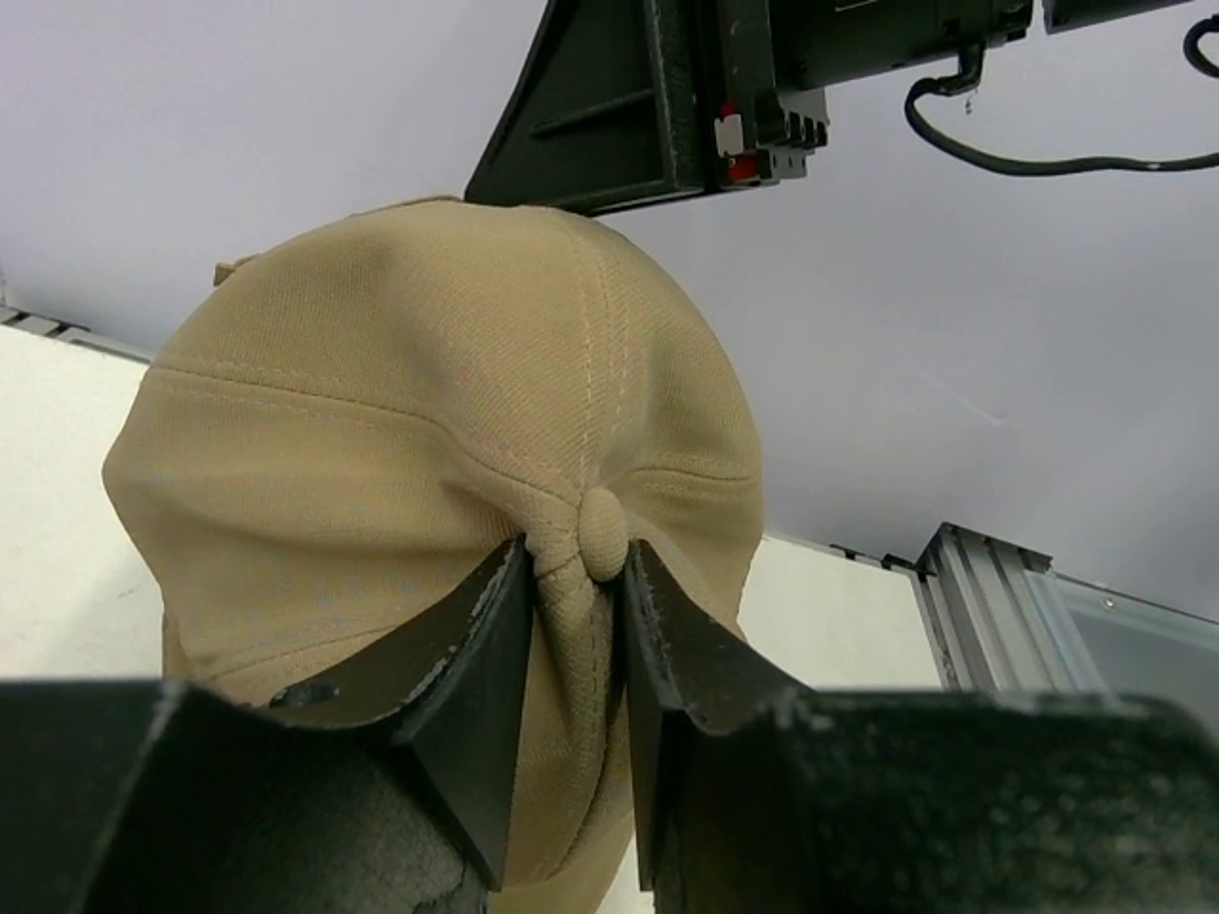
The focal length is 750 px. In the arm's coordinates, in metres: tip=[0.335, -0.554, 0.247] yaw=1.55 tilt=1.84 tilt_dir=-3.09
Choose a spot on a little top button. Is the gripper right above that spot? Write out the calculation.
Little top button: at (602, 537)
Where the gripper would land: (576, 563)
Gap right in the image ≈ 0.005 m
Gap up in the image ≈ 0.005 m
Image right, in the arm's axes = (cos(yaw), sin(yaw)) = (cos(1.55), sin(1.55)) = (0.021, 1.000)
Image up, in the arm's axes = (-sin(yaw), cos(yaw)) = (-1.000, 0.021)
Move = gap right * image right + gap up * image up = 0.005 * (0.021, 1.000) + 0.005 * (-1.000, 0.021) = (-0.005, 0.005) m
Goal = tip + move = (0.335, -0.554) + (-0.005, 0.005) = (0.330, -0.549) m
Distance to move = sqrt((-0.005)^2 + 0.005^2) = 0.007 m
Lined up (within 0.02 m)? 0.007 < 0.02, so yes
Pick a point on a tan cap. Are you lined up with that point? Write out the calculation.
Tan cap: at (425, 381)
Where the gripper would land: (576, 563)
Gap right in the image ≈ -0.039 m
Gap up in the image ≈ 0.028 m
Image right, in the arm's axes = (cos(yaw), sin(yaw)) = (cos(1.55), sin(1.55)) = (0.021, 1.000)
Image up, in the arm's axes = (-sin(yaw), cos(yaw)) = (-1.000, 0.021)
Move = gap right * image right + gap up * image up = -0.039 * (0.021, 1.000) + 0.028 * (-1.000, 0.021) = (-0.029, -0.038) m
Goal = tip + move = (0.335, -0.554) + (-0.029, -0.038) = (0.306, -0.592) m
Distance to move = sqrt((-0.029)^2 + (-0.038)^2) = 0.048 m
Lined up (within 0.02 m)? 0.048 >= 0.02, so no
